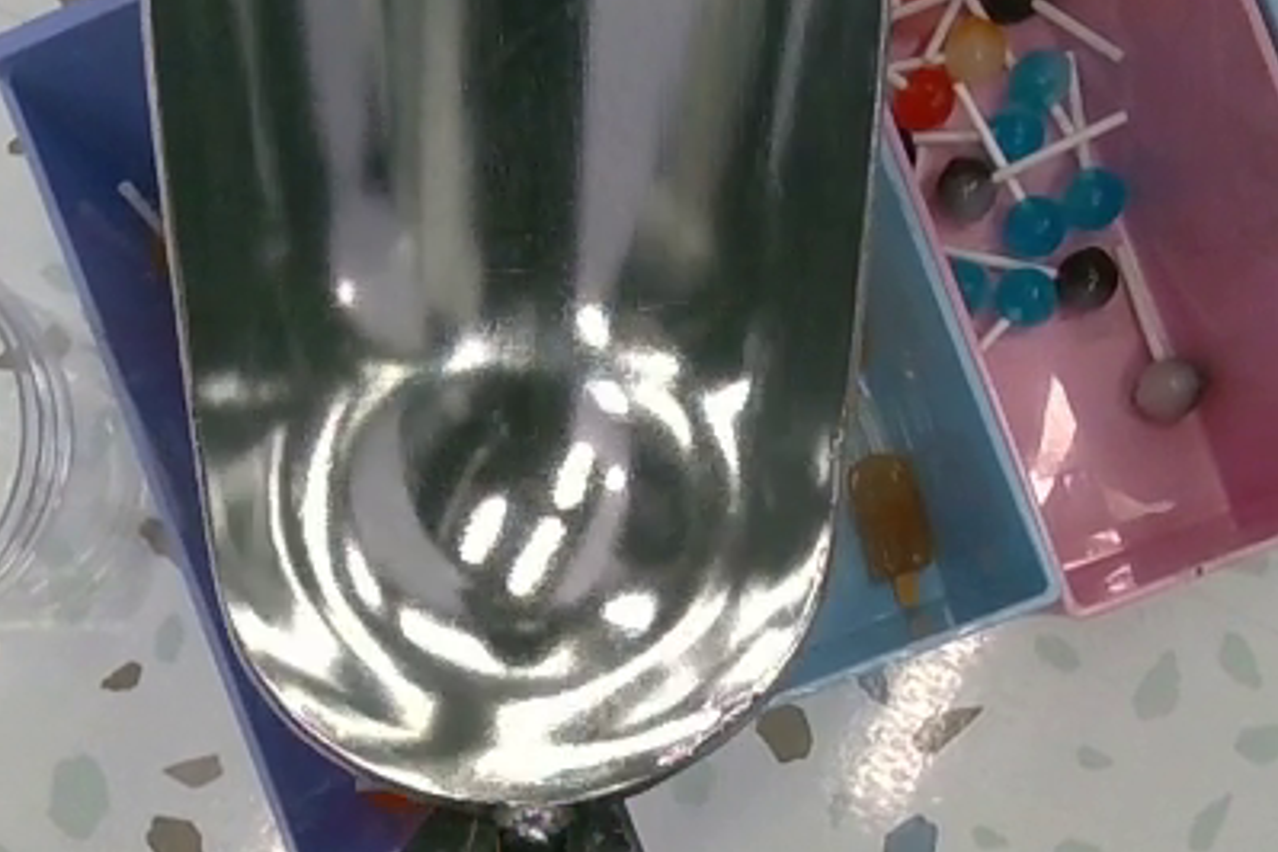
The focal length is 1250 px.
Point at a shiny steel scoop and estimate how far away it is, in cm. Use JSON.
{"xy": [517, 196], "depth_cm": 10.7}
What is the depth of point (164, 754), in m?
0.297
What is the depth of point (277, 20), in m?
0.101
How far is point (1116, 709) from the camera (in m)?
0.297
